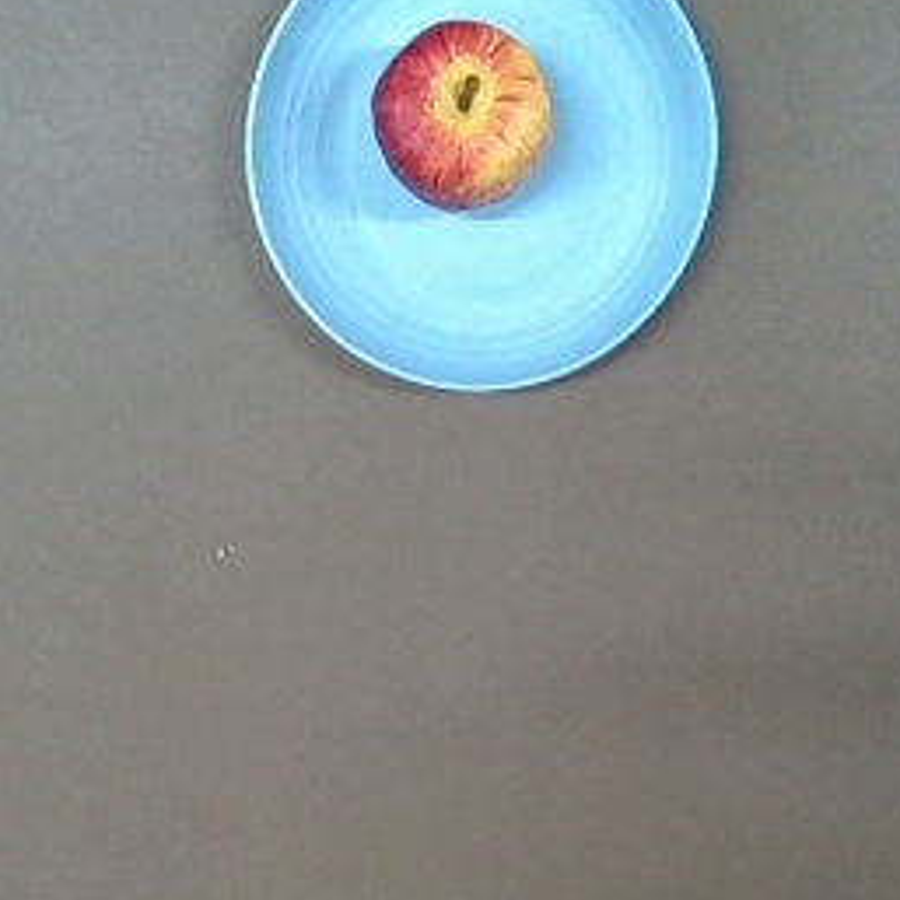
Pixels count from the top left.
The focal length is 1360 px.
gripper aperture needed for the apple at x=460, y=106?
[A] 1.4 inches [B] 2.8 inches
B

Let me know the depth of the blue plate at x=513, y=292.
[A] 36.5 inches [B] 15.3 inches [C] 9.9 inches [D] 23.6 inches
D

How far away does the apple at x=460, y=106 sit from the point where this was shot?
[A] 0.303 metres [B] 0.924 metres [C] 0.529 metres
C

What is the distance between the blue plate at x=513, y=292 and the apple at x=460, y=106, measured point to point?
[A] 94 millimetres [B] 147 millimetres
A

